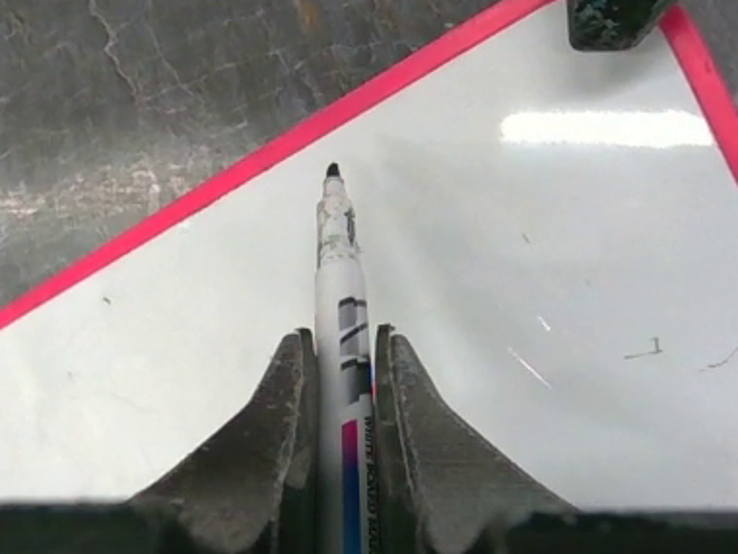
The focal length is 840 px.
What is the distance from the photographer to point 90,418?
271 mm

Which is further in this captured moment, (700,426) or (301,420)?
(700,426)

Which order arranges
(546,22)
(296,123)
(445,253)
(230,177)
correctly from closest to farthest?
(546,22) < (445,253) < (230,177) < (296,123)

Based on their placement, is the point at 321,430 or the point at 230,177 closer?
the point at 321,430

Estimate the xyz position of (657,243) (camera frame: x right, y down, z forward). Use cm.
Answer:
(6.3, -0.7, 18.5)

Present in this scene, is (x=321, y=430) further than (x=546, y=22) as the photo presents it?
No

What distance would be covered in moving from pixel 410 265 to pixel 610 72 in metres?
0.065

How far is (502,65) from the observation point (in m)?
0.186

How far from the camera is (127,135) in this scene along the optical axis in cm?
35.0

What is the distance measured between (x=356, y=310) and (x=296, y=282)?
78 millimetres

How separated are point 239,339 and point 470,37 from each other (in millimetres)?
105

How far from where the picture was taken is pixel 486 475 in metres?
0.083

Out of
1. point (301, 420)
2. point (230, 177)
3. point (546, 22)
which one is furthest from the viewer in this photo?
point (230, 177)

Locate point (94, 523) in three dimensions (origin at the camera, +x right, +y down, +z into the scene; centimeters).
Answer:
(-1.1, 1.0, 3.4)

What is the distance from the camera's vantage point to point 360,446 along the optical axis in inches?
3.84

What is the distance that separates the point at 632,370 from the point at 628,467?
0.023m

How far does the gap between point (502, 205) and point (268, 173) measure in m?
0.063

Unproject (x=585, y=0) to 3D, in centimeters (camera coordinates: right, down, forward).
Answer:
(4.2, -5.3, 16.1)

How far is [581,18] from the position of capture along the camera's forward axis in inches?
6.43

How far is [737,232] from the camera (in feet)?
0.581

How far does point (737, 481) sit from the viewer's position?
0.188 meters

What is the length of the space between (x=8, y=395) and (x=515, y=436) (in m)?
0.178

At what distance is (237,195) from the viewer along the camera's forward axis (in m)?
0.227
